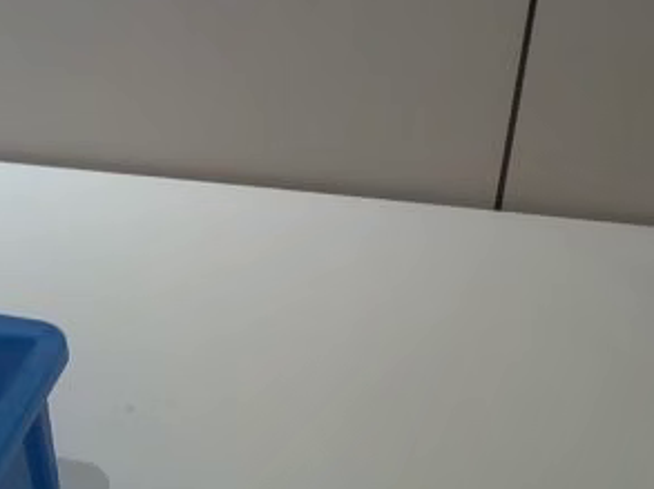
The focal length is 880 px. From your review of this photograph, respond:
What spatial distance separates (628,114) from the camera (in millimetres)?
521

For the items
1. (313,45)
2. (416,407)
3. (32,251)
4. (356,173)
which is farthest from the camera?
(356,173)

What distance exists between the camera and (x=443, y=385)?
395mm

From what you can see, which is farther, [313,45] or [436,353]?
[313,45]

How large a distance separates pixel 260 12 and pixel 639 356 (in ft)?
0.929

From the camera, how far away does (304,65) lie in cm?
52.9

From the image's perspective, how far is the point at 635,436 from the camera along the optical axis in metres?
0.370

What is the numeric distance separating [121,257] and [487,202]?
22.9 cm

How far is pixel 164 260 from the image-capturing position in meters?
0.479

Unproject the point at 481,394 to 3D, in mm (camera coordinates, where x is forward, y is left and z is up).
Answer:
(391, -70, -68)

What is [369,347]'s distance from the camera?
418 mm

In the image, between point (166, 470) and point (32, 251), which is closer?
point (166, 470)

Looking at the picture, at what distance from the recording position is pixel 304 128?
1.801 feet

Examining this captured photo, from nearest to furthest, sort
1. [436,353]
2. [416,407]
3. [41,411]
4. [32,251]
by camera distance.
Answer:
1. [41,411]
2. [416,407]
3. [436,353]
4. [32,251]

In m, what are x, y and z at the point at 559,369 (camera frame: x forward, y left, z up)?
(0.408, -0.110, -0.059)

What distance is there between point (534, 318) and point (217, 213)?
197 mm

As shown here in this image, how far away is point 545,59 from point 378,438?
26.0cm

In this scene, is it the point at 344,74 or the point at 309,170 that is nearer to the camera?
the point at 344,74

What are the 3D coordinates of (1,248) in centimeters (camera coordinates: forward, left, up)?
(47.9, 17.3, -0.3)

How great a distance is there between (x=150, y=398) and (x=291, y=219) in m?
0.173

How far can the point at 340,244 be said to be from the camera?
1.644ft

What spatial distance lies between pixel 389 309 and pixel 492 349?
2.27 inches

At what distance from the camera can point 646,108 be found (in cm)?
51.8
